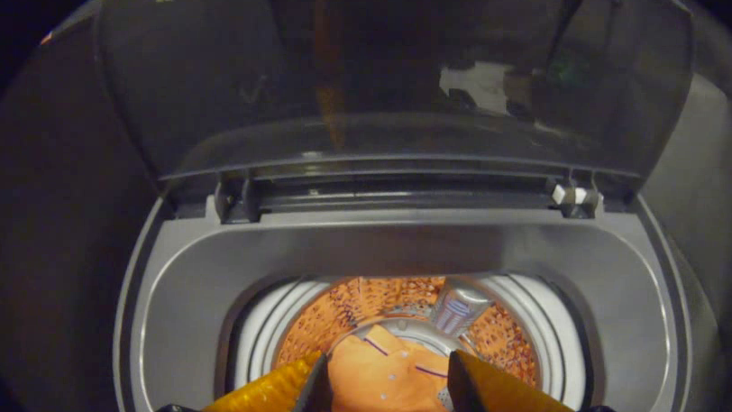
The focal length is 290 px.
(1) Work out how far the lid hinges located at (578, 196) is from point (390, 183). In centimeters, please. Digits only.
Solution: 12.7
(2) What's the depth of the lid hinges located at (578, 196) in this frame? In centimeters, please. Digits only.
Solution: 15.5
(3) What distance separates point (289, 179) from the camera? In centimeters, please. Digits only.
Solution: 18.8
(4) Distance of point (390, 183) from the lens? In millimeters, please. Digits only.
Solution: 182
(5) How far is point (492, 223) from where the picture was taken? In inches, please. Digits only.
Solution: 6.0
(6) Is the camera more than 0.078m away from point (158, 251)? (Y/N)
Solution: Y
